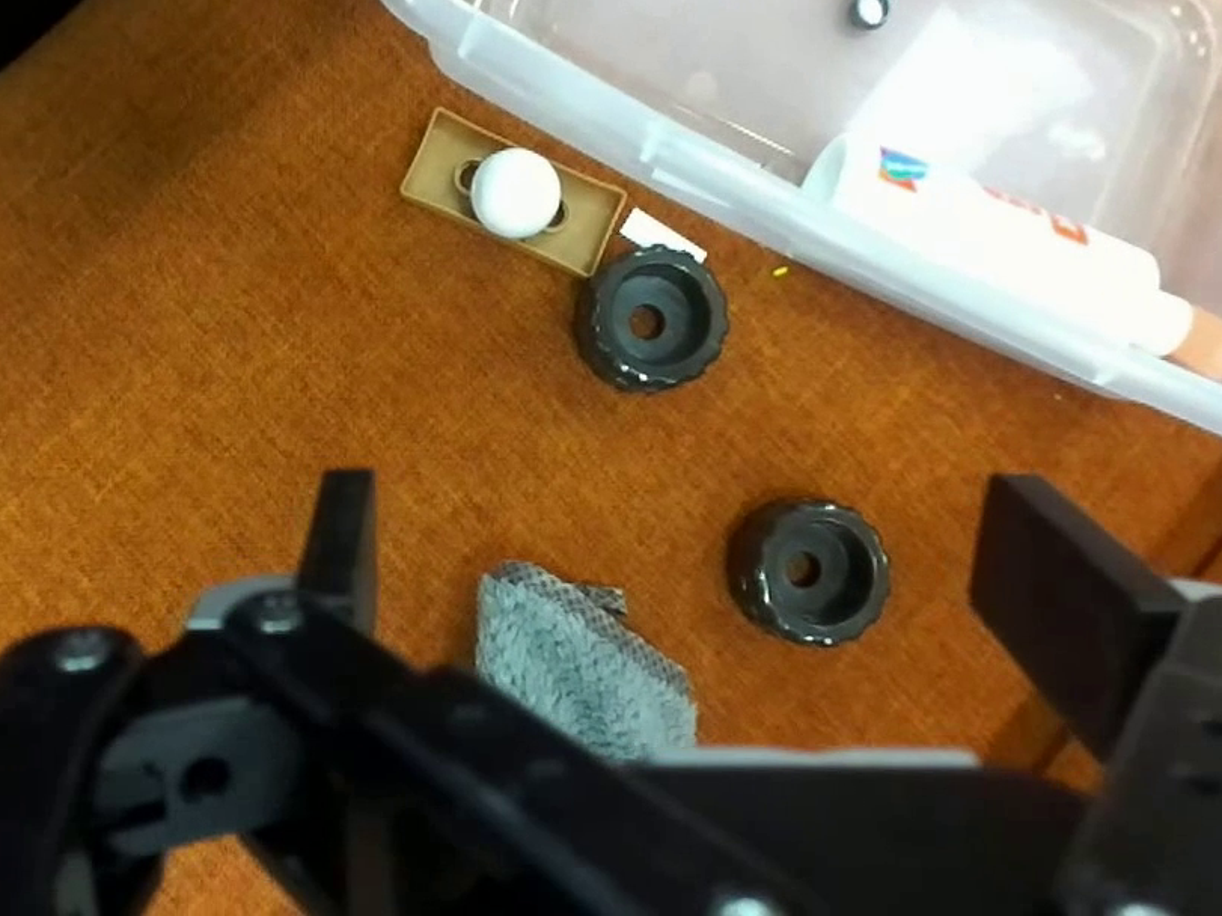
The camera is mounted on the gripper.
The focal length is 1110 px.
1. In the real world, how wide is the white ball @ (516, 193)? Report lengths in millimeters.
37 mm or so.
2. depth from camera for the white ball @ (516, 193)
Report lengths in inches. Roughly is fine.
17 in.
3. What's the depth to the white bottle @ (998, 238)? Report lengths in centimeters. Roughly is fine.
That's 42 cm.
